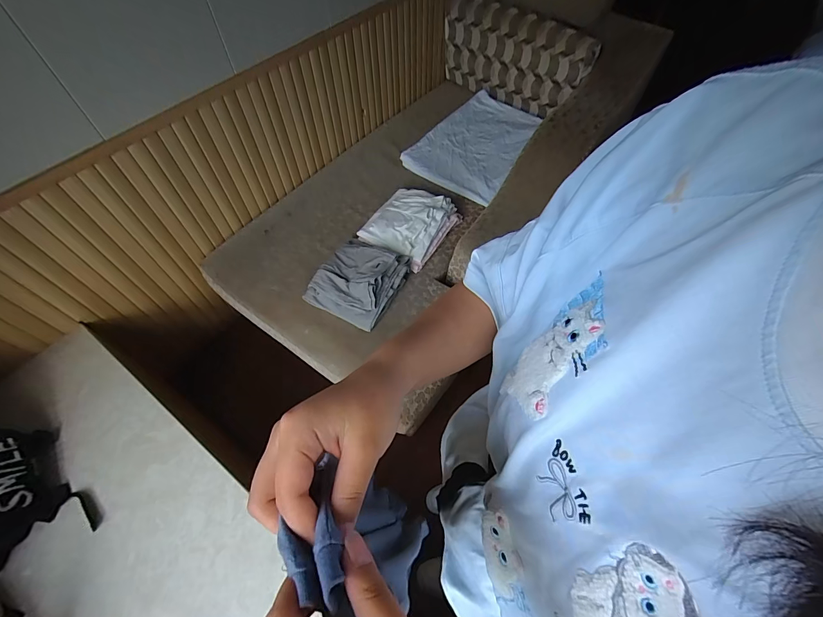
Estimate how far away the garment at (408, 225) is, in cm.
131.9
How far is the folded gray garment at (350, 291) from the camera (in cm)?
117.9
